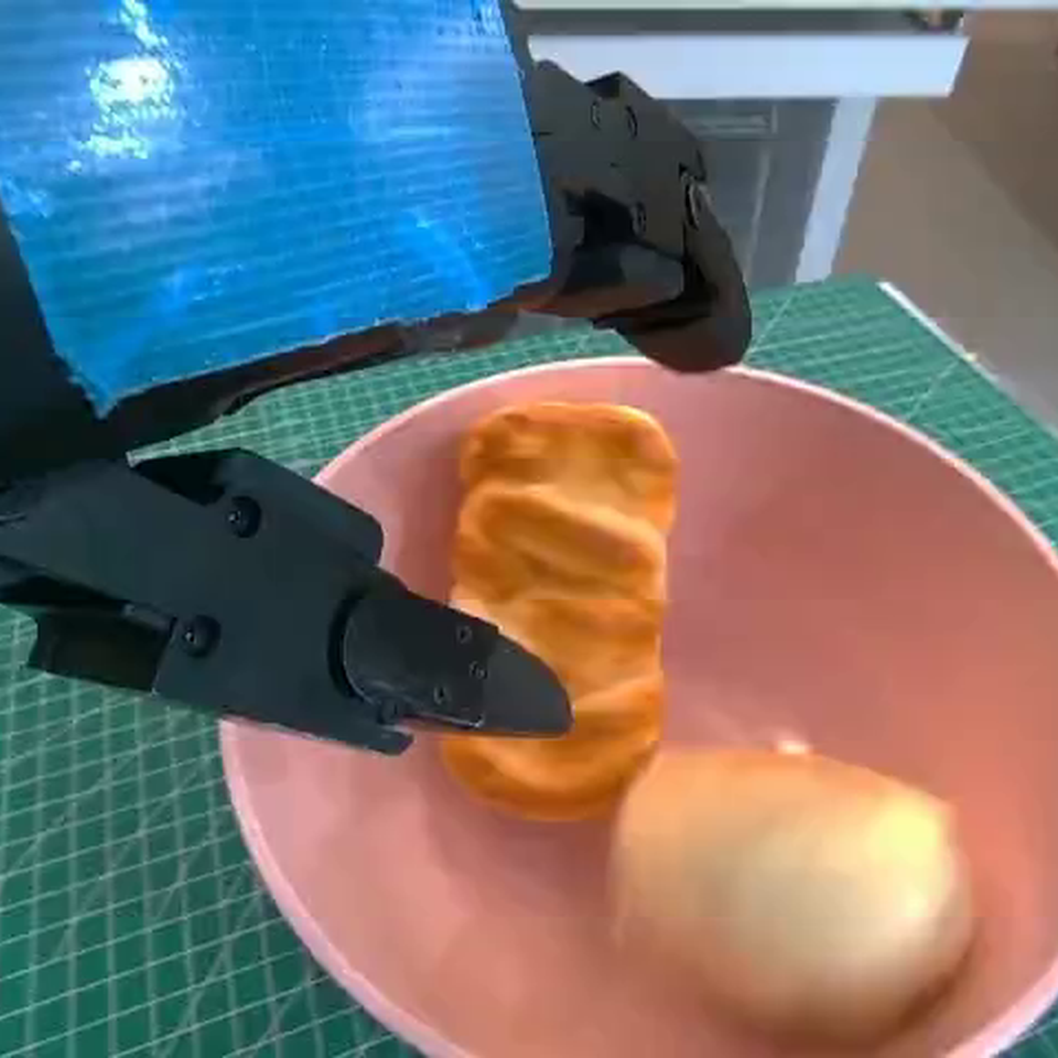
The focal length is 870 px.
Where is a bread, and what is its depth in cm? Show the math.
Position in the image: (567, 483)
Edge pixels: (546, 819), (571, 403)
Span in pixels = √((571 - 546)² + (819 - 403)²) = 417 px
Actual span ≈ 9.9 cm
Distance = focal length × actual span / span in pixels = 870 × 9.9 / 417 = 20.7 cm
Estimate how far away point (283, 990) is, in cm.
22.7
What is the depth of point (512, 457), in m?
0.212
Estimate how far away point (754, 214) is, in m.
1.324
